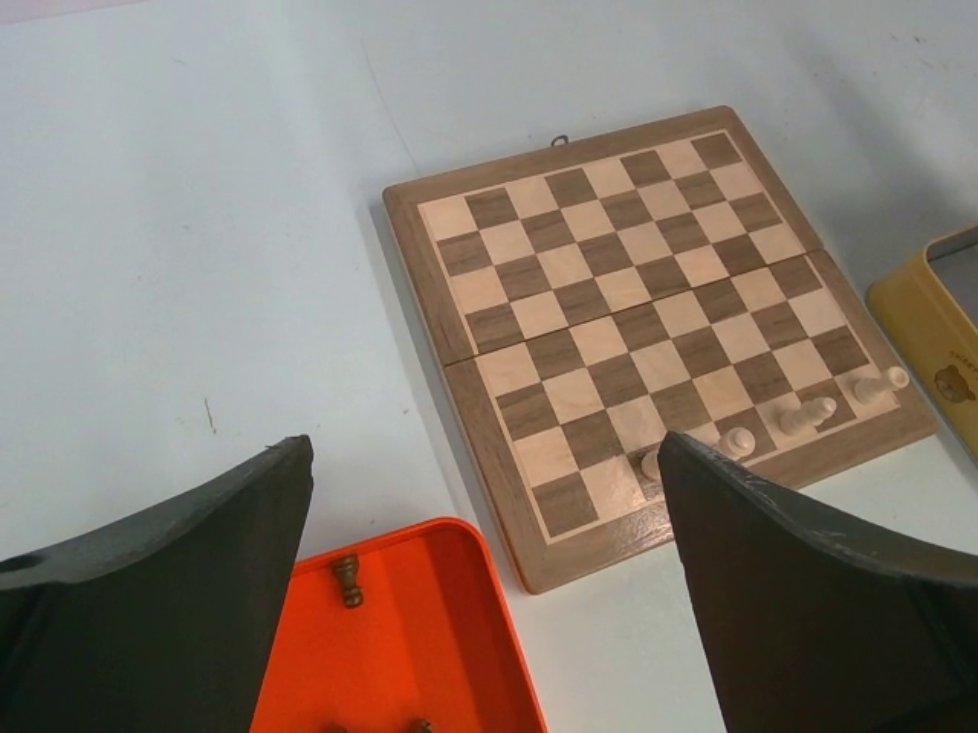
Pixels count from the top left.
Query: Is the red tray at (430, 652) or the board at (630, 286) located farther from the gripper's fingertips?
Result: the board
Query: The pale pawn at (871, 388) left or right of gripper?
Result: right
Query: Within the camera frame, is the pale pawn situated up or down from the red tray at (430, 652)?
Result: up
